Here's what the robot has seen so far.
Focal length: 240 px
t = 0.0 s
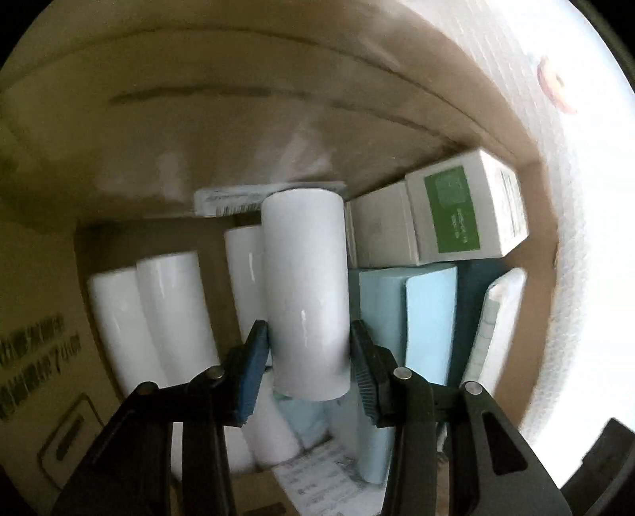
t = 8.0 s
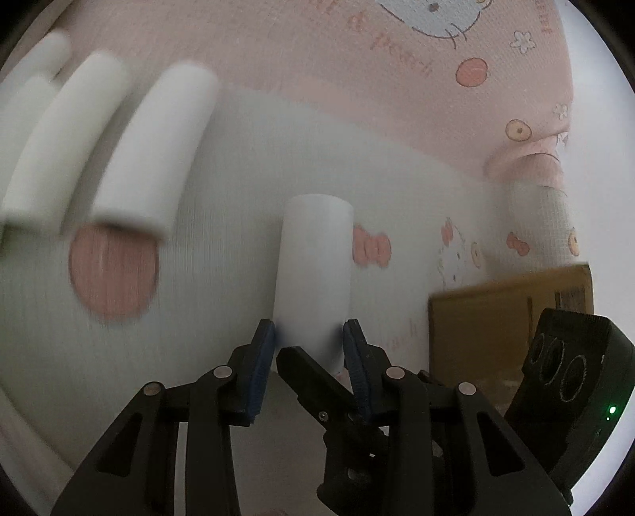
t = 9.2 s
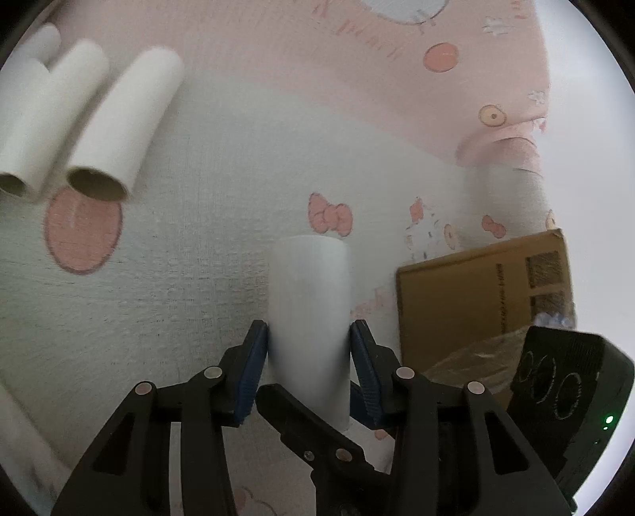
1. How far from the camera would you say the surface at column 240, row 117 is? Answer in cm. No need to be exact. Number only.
17
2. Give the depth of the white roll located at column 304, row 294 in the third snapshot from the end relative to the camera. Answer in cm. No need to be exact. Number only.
11
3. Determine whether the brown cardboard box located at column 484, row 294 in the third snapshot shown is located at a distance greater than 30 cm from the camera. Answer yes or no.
No
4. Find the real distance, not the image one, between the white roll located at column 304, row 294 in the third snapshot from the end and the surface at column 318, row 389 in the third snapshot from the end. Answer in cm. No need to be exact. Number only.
5
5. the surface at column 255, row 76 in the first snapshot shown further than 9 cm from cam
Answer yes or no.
No
